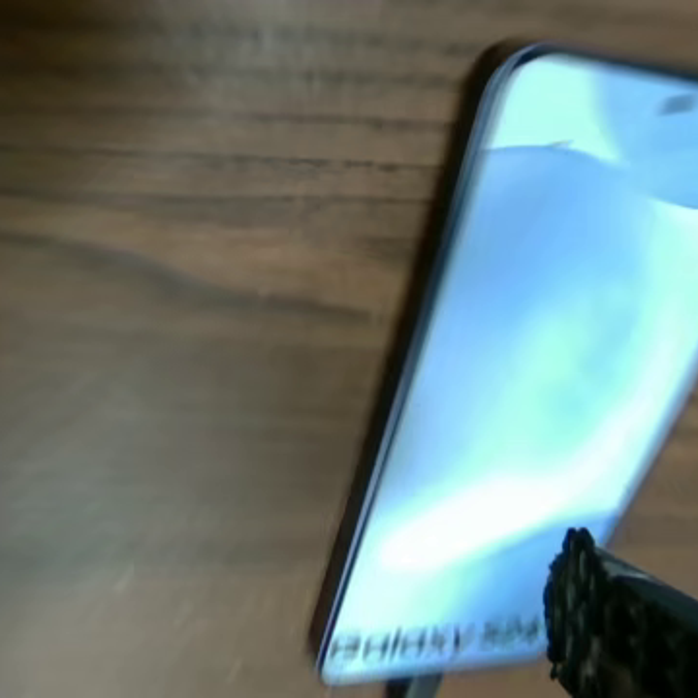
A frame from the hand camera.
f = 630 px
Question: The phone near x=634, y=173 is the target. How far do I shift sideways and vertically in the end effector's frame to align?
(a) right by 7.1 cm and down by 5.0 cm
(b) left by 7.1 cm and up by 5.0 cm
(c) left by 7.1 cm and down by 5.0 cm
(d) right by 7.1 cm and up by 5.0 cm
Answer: d

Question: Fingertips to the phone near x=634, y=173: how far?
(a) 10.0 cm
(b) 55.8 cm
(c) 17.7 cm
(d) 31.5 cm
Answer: a

